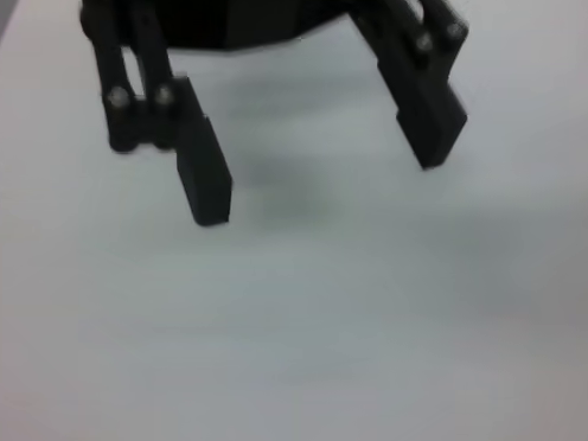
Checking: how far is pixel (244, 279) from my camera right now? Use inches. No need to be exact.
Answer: 10 inches from the camera.
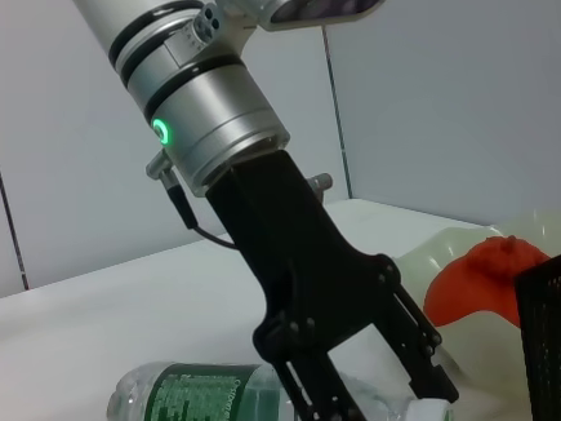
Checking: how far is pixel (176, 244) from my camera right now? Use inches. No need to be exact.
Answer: 36 inches from the camera.
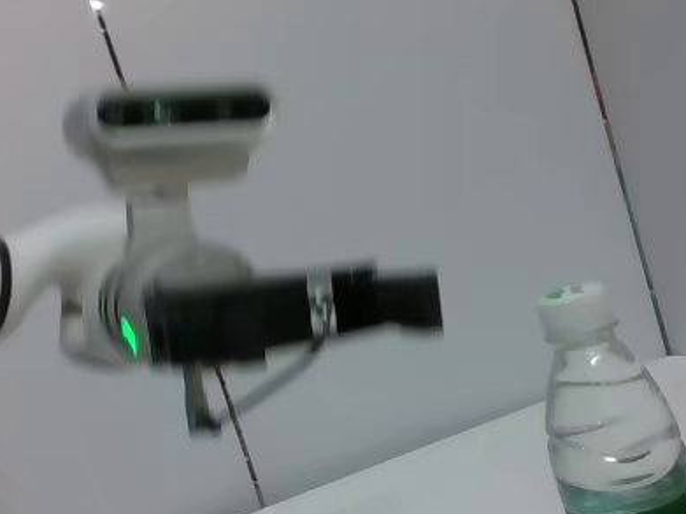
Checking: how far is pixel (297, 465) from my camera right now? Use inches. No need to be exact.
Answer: 36 inches from the camera.
